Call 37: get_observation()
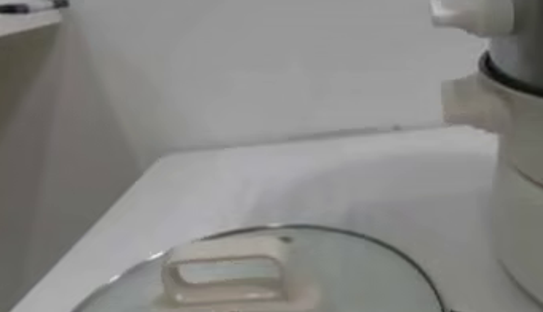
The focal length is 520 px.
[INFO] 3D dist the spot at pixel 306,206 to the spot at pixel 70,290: 23 centimeters.
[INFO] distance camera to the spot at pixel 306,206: 53 centimeters.
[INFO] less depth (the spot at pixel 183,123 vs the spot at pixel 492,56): The spot at pixel 492,56.
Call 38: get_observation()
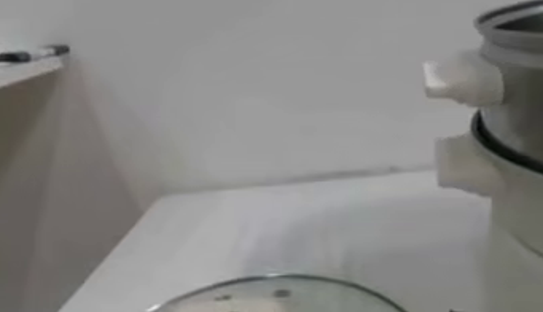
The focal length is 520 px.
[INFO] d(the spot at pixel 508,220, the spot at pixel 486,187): 3 centimeters.
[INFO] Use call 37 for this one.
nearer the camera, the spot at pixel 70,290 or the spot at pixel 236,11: The spot at pixel 70,290.
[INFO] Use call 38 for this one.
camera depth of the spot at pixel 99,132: 75 centimeters.
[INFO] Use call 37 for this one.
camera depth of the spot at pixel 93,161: 78 centimeters.
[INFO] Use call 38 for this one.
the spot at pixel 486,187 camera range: 32 centimeters.
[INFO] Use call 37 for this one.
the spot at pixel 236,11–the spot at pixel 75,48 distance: 22 centimeters.
